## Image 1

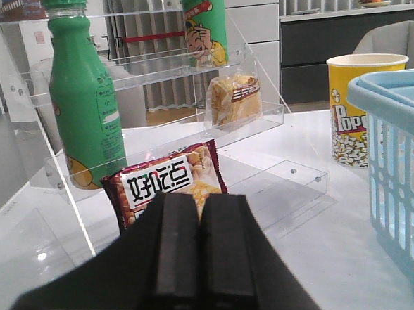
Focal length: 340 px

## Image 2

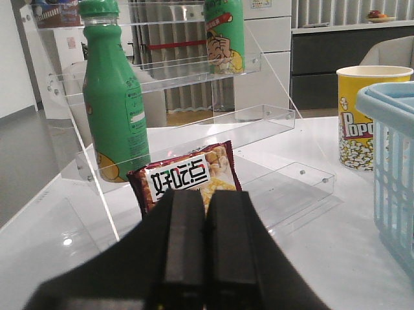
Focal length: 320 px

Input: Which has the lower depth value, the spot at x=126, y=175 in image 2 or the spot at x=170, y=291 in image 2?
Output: The spot at x=170, y=291 in image 2
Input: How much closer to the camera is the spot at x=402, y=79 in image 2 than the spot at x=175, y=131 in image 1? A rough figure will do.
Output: 357 millimetres
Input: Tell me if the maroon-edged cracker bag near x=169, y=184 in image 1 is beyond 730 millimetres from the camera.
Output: No
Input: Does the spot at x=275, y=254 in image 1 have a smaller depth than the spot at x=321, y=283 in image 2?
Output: Yes
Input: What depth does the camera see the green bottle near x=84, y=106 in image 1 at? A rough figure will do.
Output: 349 millimetres
